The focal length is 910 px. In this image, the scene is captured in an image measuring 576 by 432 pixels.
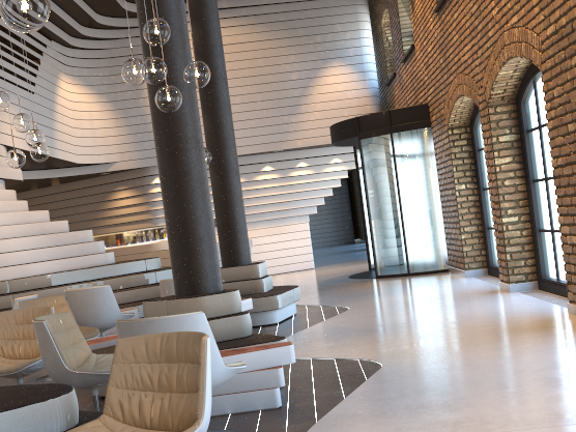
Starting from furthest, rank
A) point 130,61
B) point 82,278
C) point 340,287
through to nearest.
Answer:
point 340,287, point 82,278, point 130,61

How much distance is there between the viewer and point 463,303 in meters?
10.5

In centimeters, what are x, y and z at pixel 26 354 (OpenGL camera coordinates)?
(-208, -110, -706)

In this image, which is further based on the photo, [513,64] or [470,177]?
[470,177]

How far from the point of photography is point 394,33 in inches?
730

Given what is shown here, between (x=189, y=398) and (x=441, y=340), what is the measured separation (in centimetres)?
446

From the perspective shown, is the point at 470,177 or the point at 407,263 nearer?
the point at 470,177

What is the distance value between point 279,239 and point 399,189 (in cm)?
608

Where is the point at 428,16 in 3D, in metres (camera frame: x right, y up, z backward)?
(2.11, 3.03, -14.40)

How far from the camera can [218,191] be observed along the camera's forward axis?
11.3 meters

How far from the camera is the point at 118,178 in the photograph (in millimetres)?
19627

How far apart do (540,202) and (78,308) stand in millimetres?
5297

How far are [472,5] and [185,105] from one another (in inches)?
211

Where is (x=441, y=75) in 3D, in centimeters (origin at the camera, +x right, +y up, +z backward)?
(222, 204, -1376)

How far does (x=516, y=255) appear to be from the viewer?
11.0 m

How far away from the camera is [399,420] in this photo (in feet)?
16.7

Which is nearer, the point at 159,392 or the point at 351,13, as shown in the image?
the point at 159,392

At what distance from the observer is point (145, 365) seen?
3.96m

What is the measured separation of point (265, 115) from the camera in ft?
64.2

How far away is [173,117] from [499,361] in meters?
2.96

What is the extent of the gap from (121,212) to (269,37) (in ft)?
16.2

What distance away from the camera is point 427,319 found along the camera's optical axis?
9.39 m

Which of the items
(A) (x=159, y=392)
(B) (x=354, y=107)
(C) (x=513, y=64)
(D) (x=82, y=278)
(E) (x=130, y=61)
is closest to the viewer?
(A) (x=159, y=392)
